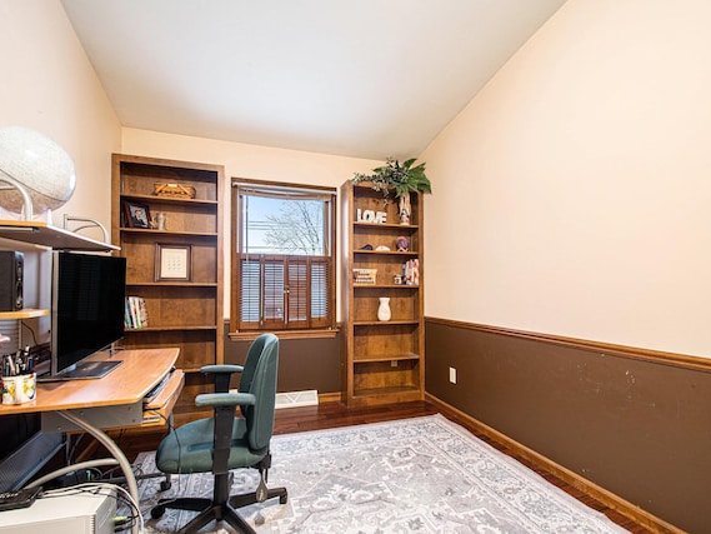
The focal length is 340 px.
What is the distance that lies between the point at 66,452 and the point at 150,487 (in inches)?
21.9

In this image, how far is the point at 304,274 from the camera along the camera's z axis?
11.6ft

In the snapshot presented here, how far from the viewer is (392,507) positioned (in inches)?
71.2

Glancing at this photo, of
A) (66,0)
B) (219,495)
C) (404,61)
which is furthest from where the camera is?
(404,61)

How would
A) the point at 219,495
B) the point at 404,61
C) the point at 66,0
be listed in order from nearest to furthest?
the point at 219,495 < the point at 66,0 < the point at 404,61

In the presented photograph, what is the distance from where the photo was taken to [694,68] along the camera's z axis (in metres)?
1.53

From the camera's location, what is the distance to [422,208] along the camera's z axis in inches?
147

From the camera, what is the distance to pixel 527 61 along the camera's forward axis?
2400mm

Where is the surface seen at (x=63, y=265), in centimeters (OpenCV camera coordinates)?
(-126, -1, 148)

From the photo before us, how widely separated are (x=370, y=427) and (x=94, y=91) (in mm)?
3238

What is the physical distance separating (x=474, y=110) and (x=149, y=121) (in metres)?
2.84

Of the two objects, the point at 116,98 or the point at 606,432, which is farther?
the point at 116,98

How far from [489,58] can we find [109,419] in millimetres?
3119

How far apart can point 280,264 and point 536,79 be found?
8.55 feet

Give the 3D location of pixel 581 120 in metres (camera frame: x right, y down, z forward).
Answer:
(1.34, -0.87, 2.03)

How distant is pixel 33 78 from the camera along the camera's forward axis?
1.64 m

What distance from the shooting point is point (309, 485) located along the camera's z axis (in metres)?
2.00

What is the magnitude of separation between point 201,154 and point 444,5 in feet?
7.98

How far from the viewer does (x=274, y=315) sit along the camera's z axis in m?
3.43

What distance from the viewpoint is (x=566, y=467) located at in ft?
6.77

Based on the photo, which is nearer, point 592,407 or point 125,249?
point 592,407

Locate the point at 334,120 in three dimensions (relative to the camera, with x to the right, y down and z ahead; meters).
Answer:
(-0.19, -1.32, 3.10)

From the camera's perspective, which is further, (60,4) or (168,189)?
(168,189)
